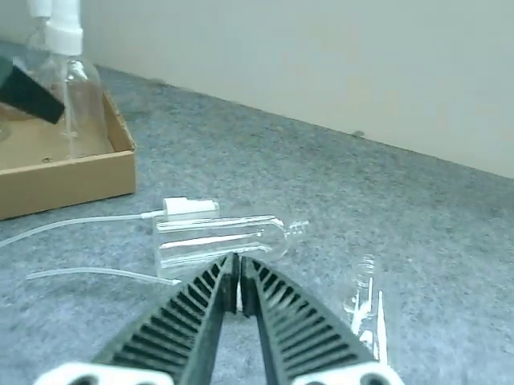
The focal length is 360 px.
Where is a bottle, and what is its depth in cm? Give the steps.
Pixel: (188, 244)
Endpoints: (154, 247), (297, 242)
Apparent size = √((297 - 154)² + (247 - 242)²) = 143 px
Real size ≈ 10.8 cm
Distance = focal length · real size / apparent size = 360 · 10.8 / 143 = 27.2 cm
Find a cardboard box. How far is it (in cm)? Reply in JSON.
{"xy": [36, 184], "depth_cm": 25.1}
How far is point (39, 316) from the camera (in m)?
0.208
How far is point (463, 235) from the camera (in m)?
0.330
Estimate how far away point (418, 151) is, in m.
0.440
